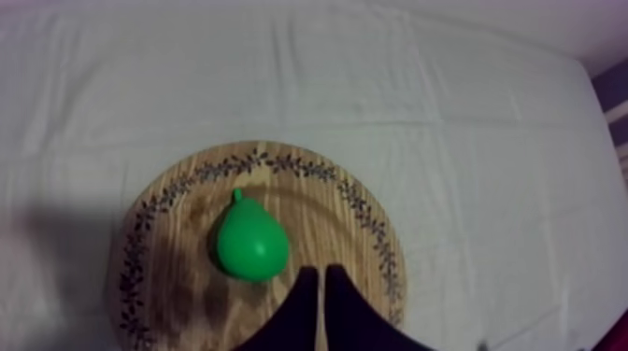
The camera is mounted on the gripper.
(1) Which one is closer to the lens, the pear or the board, in this image?
Solution: Should be the pear.
(2) More than 3 cm wide: is that true of the pear?
Solution: yes
(3) Work out how far the board at x=322, y=201 is from the pear at x=249, y=244. Give it in cm.
Solution: ~10.9 cm
